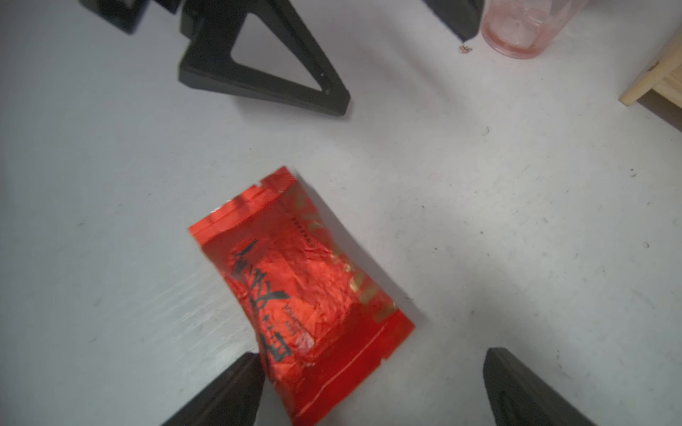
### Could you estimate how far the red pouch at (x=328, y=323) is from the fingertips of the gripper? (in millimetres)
17 mm

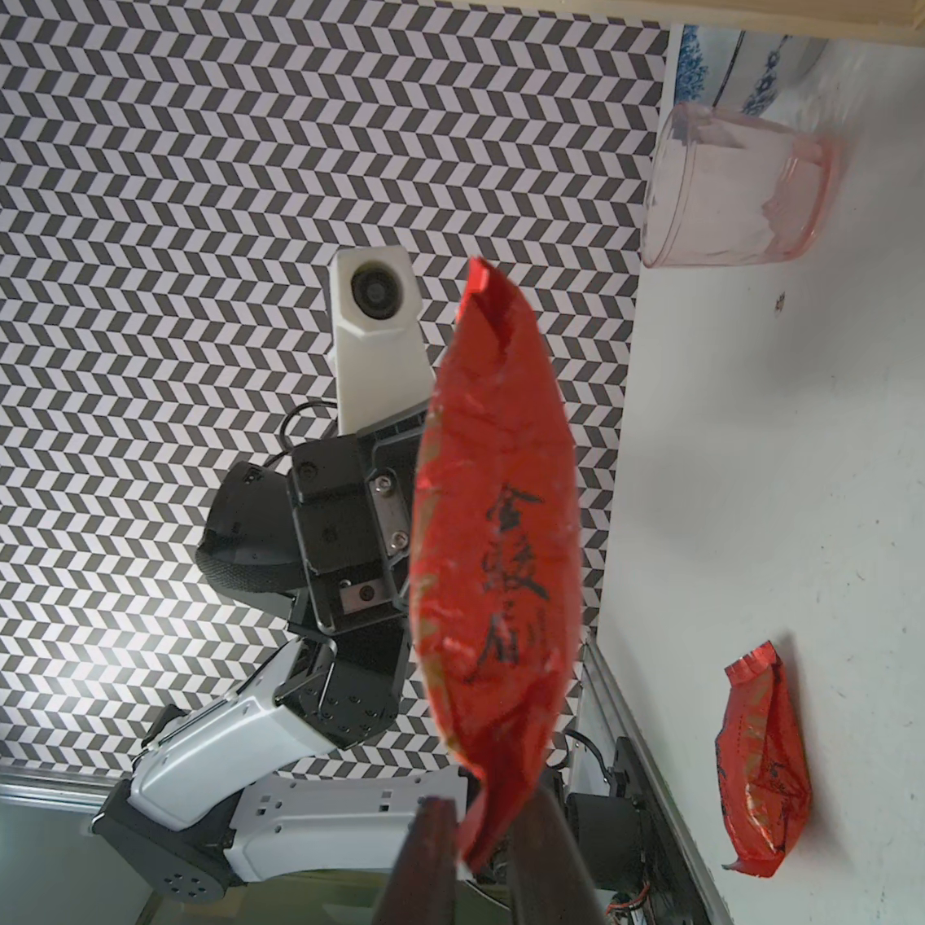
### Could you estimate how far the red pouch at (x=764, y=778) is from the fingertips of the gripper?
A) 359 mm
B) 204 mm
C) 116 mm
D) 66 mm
B

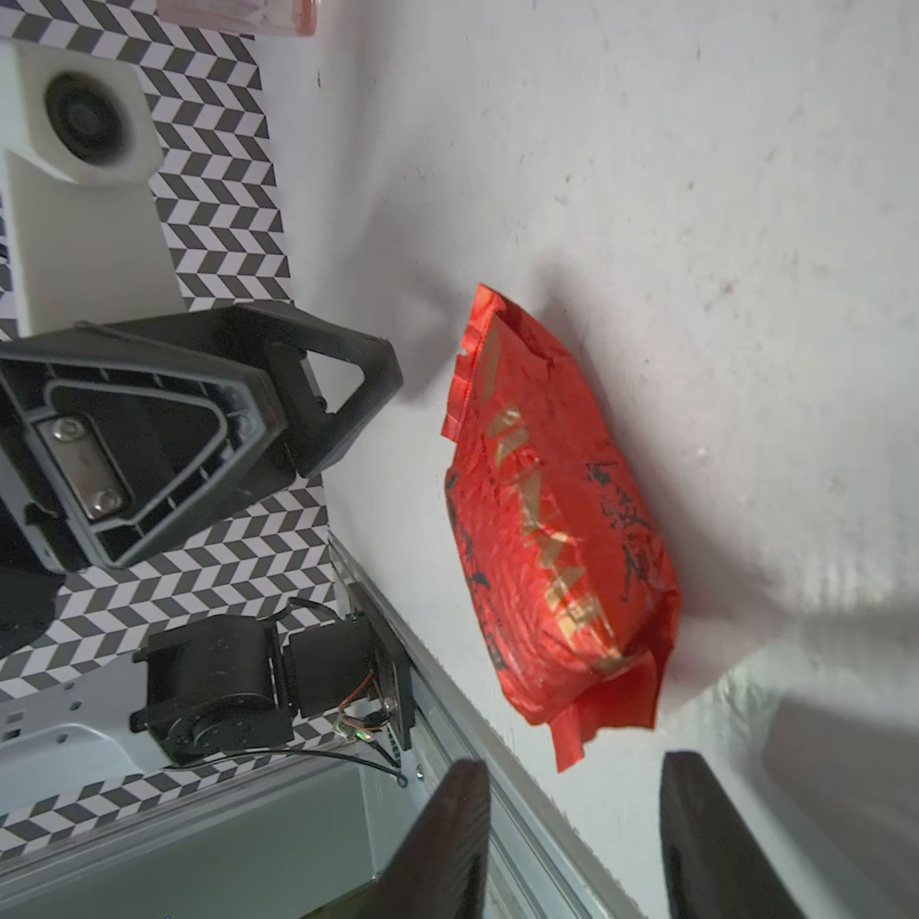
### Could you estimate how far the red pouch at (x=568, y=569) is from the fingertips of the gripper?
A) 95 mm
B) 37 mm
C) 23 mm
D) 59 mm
B

